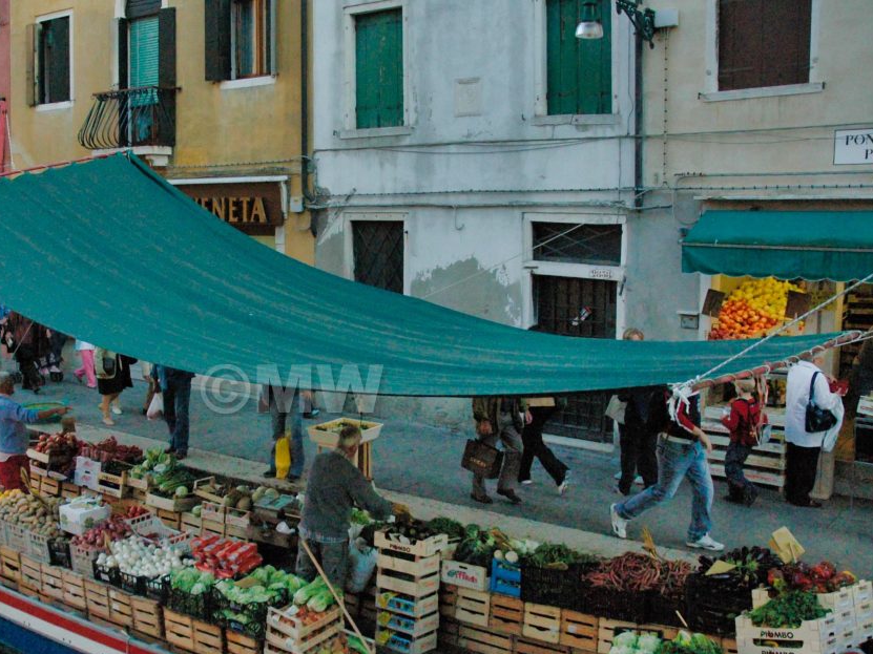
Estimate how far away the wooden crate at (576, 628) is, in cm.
794.5
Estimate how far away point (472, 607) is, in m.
8.406
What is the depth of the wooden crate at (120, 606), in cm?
874.2
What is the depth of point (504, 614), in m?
8.266
